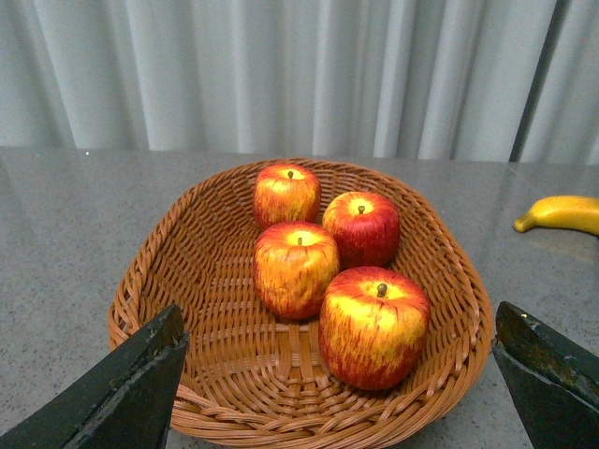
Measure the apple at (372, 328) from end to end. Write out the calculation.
Real size: about 7.3 cm
Endpoints: (358, 386), (387, 269)
Size in the image = sqrt((387 - 358)^2 + (386 - 269)^2) = 121 px
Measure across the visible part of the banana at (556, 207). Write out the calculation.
Real size: about 3.8 cm
Endpoints: (556, 227), (557, 196)
Size in the image = sqrt((557 - 556)^2 + (227 - 196)^2) = 31 px
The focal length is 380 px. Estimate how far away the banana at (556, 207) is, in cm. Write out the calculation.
Depth = focal length * real size / size in the image = 380 * 3.8 / 31 = 46.6 cm
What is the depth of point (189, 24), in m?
0.595
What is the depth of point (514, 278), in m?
0.366
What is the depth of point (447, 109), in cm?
62.5
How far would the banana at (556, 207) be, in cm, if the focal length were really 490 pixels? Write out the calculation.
Depth = focal length * real size / size in the image = 490 * 3.8 / 31 = 60.1 cm
